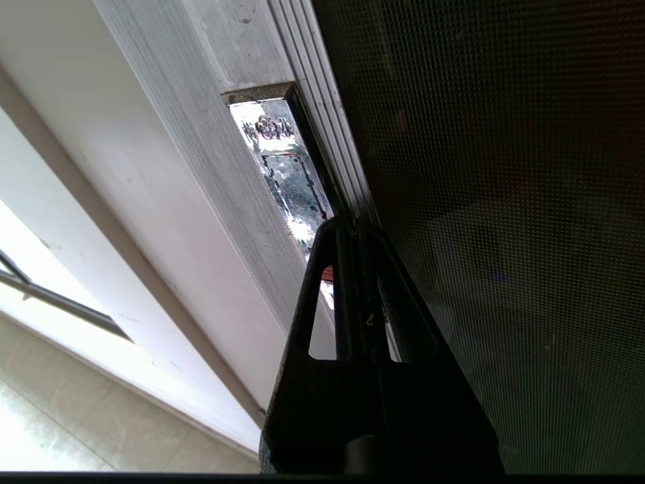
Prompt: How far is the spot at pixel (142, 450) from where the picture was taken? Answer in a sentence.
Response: It's about 1.80 metres away.

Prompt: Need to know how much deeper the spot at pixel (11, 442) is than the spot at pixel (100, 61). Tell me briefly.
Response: Estimated 1.59 metres.

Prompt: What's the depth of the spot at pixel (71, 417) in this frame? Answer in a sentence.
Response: The spot at pixel (71, 417) sits about 2.07 metres away.

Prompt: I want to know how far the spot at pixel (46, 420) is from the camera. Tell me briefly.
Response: Approximately 2.11 metres.

